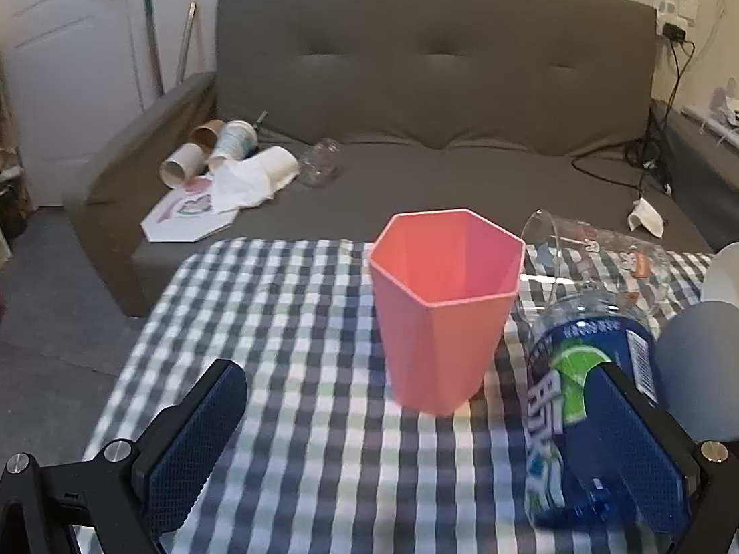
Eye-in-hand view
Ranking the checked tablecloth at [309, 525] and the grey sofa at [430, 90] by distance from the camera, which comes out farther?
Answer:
Looking at the checked tablecloth at [309, 525] and the grey sofa at [430, 90], the one further back is the grey sofa.
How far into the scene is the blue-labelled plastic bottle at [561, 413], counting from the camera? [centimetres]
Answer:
The z-distance from the camera to the blue-labelled plastic bottle at [561, 413] is 15 cm.
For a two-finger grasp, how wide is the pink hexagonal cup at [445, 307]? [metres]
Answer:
To grasp the pink hexagonal cup at [445, 307], the gripper must open about 0.06 m.
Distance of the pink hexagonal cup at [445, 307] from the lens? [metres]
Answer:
From the viewpoint of this photo, the pink hexagonal cup at [445, 307] is 0.15 m away.
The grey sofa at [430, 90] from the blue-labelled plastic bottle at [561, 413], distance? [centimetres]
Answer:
The actual distance between the grey sofa at [430, 90] and the blue-labelled plastic bottle at [561, 413] is close to 91 cm.
